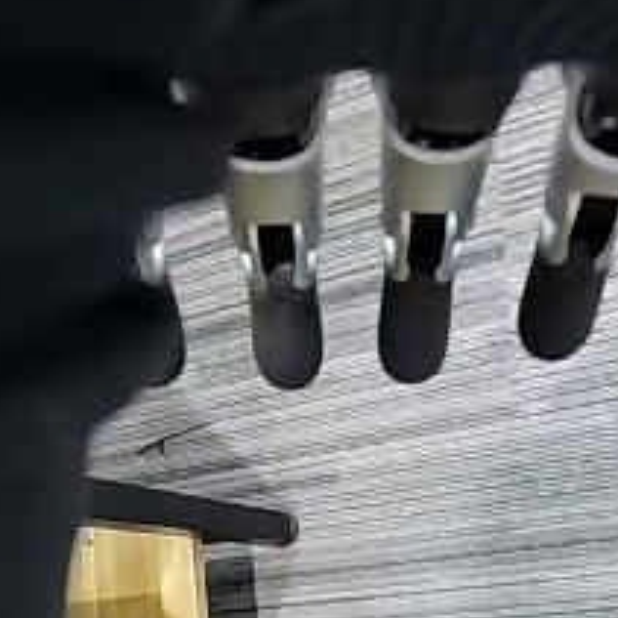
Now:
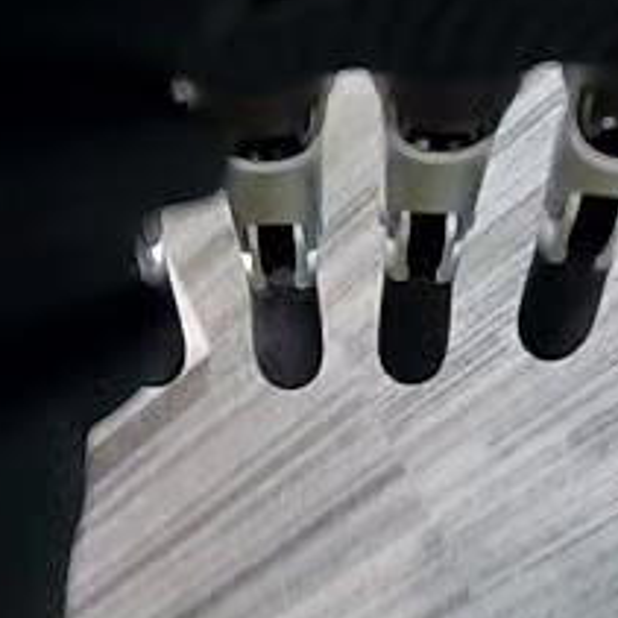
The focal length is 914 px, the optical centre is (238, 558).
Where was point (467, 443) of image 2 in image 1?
hidden
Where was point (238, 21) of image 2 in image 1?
on the gripper
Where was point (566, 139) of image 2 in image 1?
on the gripper
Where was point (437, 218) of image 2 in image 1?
on the gripper
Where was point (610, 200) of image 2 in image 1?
on the gripper
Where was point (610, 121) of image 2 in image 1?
on the gripper
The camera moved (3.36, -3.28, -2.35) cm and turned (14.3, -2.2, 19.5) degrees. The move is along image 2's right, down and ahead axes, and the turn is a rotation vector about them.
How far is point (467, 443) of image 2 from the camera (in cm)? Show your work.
Same point in image 1: hidden, so can't triangulate
Depth by eye: about 67.3 cm
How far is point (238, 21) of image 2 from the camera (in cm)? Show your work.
Same point in image 1: it moves with the camera, so can't triangulate
Depth by eye: about 5.7 cm
